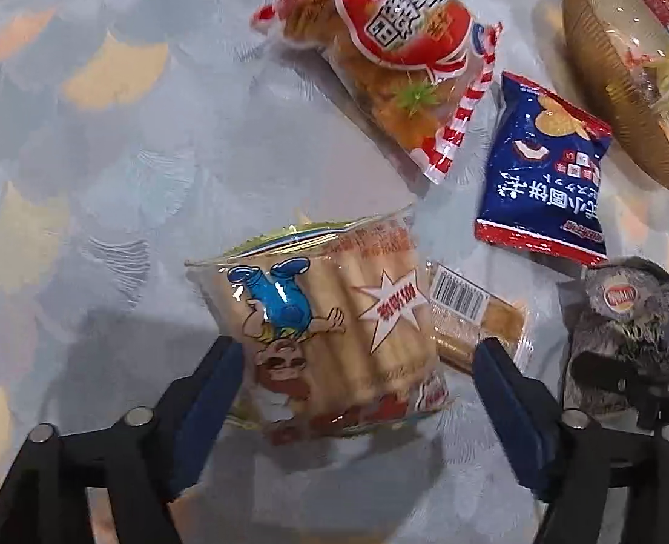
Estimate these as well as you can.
Depth of the biscuit-stick pack at (322,324) from the viewer? A rough figure will do. Use a full sentence.

In this image, the depth of the biscuit-stick pack at (322,324) is roughly 0.13 m.

Depth of the point at (530,429) from the viewer? A rough figure will do. Use a full sentence.

In this image, the depth of the point at (530,429) is roughly 0.07 m.

Depth of the patterned table at (56,142) from the viewer? A rough figure will do. Use a full sentence.

In this image, the depth of the patterned table at (56,142) is roughly 0.13 m.

Depth of the blue chip bag at (543,169) from the viewer? A rough figure will do. Use a full sentence.

In this image, the depth of the blue chip bag at (543,169) is roughly 0.18 m.

